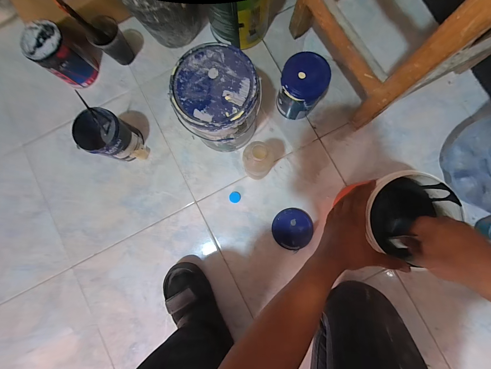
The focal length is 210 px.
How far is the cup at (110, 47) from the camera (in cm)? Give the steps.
Endpoints: (90, 23), (135, 54)
Physical size ≈ 15.4 cm
Apparent size = √((135 - 90)² + (54 - 23)²) = 55 px
Depth = focal length × physical size / apparent size = 210 × 15.4 / 55 = 58.8 cm
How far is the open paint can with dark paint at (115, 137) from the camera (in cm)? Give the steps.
Endpoints: (78, 114), (148, 149)
Physical size ≈ 20.7 cm
Apparent size = √((148 - 78)² + (149 - 114)²) = 78 px
Depth = focal length × physical size / apparent size = 210 × 20.7 / 78 = 55.7 cm
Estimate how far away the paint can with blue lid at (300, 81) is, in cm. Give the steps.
Endpoints: (301, 51), (301, 118)
Physical size ≈ 17.4 cm
Apparent size = 118 - 51 = 67 px
Depth = focal length × physical size / apparent size = 210 × 17.4 / 67 = 54.5 cm
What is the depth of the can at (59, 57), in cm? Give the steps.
Endpoints: (23, 29), (98, 76)
Physical size ≈ 24.6 cm
Apparent size = √((98 - 23)² + (76 - 29)²) = 89 px
Depth = focal length × physical size / apparent size = 210 × 24.6 / 89 = 58.0 cm
